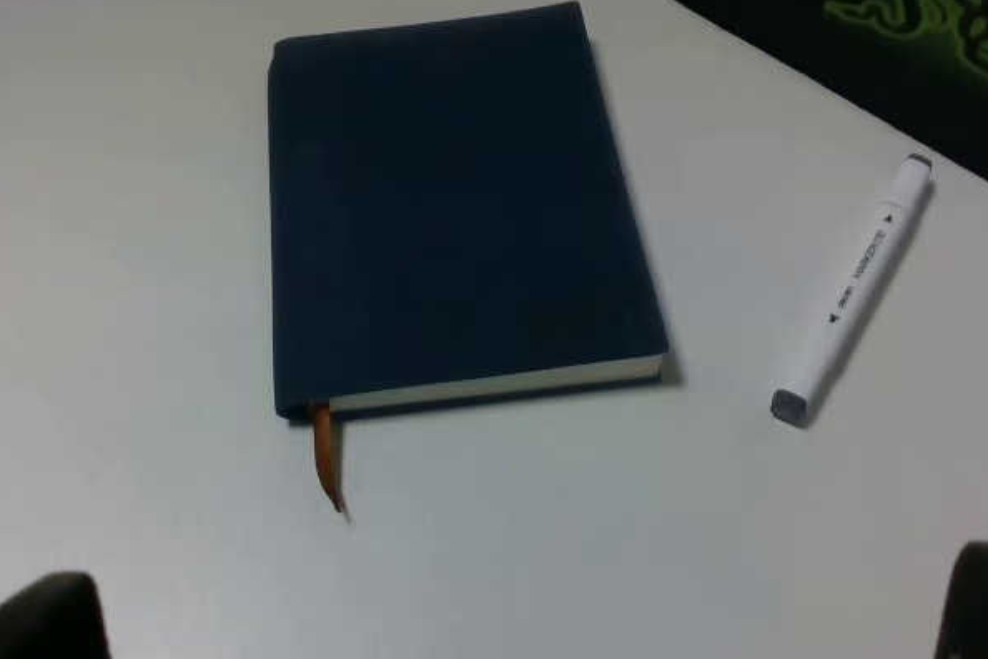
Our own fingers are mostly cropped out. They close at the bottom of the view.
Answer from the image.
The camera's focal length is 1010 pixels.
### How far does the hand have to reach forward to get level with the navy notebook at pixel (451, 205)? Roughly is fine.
33 centimetres.

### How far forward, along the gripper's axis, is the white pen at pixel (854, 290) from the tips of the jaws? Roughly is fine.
30 centimetres.

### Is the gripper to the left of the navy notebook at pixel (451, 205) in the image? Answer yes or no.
No.

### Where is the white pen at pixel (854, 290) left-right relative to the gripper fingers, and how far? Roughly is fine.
15 centimetres to the right.

